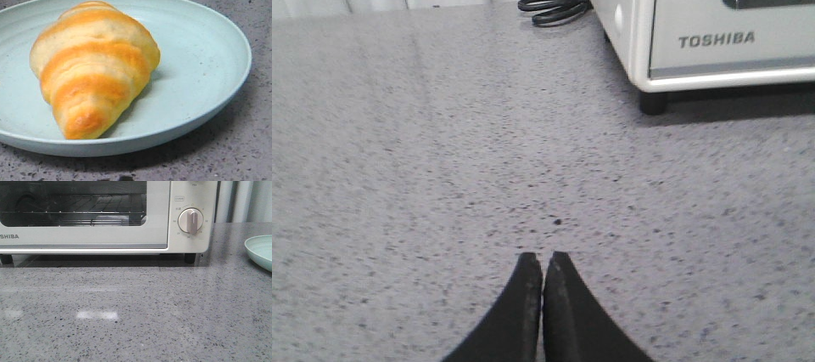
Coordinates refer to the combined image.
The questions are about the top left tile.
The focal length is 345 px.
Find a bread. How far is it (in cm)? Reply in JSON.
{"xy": [93, 65], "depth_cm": 19.4}
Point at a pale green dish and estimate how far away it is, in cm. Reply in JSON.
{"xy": [199, 55], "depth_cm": 26.1}
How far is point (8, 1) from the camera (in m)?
0.384
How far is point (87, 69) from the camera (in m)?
0.192
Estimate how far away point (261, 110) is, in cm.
21.6
